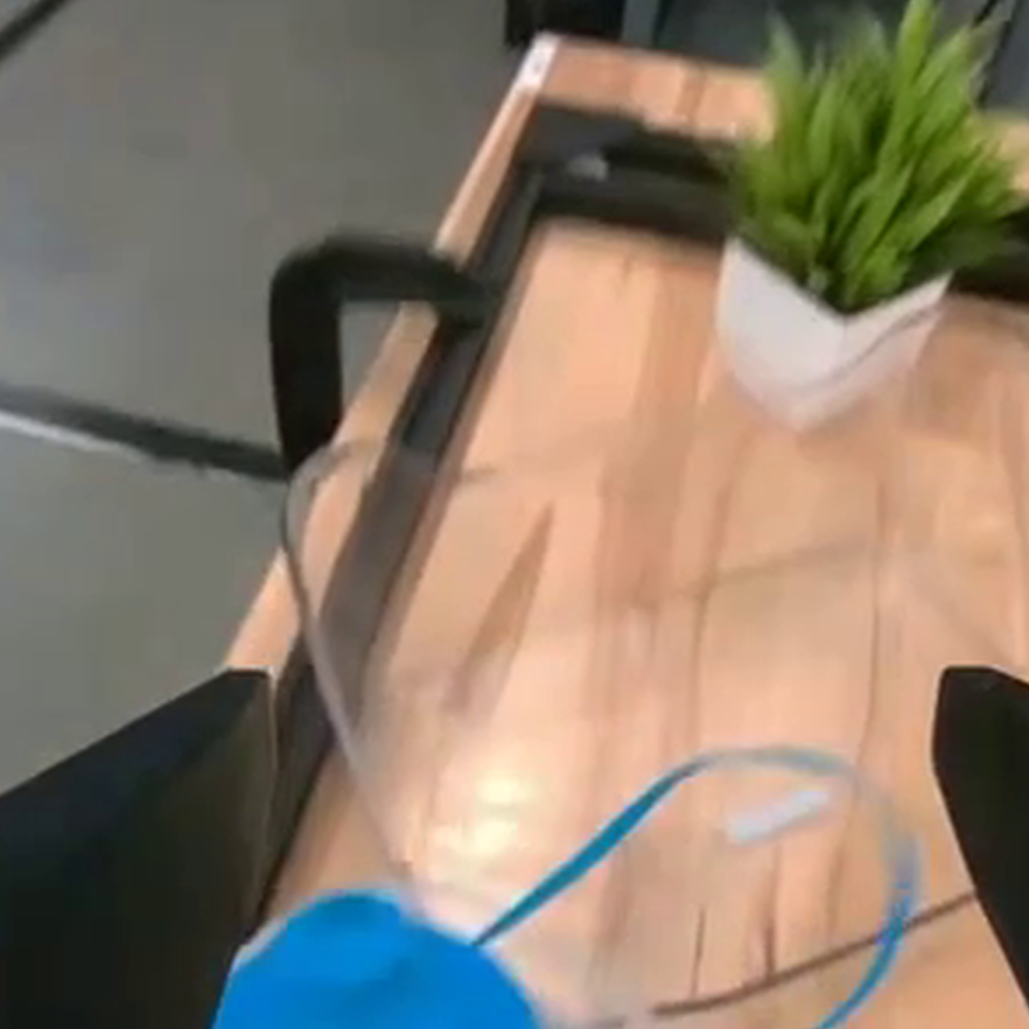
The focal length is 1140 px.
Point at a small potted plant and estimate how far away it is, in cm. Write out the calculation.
Pixel: (873, 190)
Edges: (812, 58), (896, 365)
Apparent size = √((896 − 812)² + (365 − 58)²) = 318 px
Actual size ≈ 12.2 cm
Distance = focal length × actual size / apparent size = 1140 × 12.2 / 318 = 43.7 cm
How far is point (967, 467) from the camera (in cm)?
47.8
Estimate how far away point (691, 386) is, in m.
0.50
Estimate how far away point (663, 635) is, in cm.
41.1
